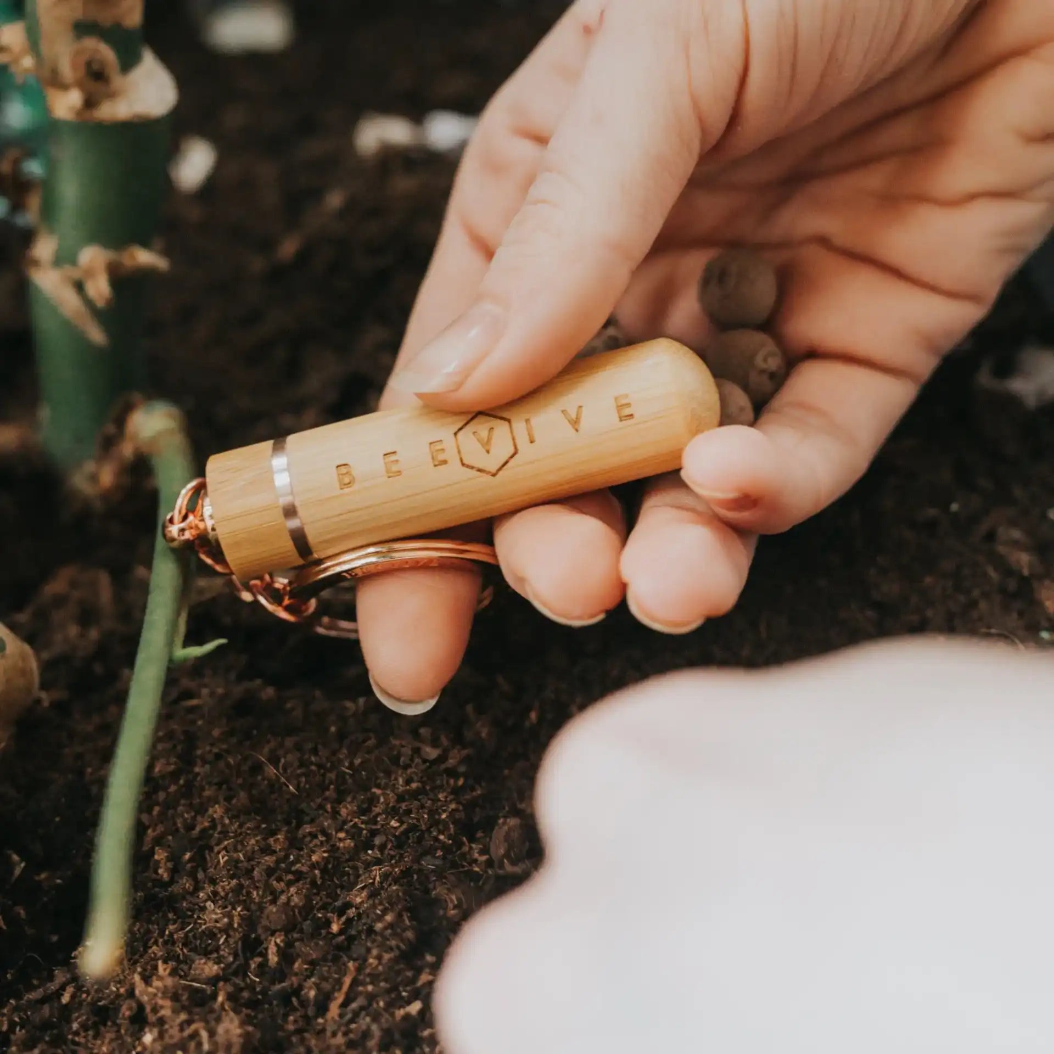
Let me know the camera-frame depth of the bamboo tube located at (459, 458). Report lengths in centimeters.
23.1 cm.
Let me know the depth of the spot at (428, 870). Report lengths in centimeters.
22.9 cm.
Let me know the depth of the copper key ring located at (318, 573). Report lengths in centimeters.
24.0 cm.
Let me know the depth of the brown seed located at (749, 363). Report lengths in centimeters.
25.6 cm.
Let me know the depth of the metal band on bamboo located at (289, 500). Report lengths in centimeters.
23.1 cm.
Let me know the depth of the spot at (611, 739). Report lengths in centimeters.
24.4 cm.
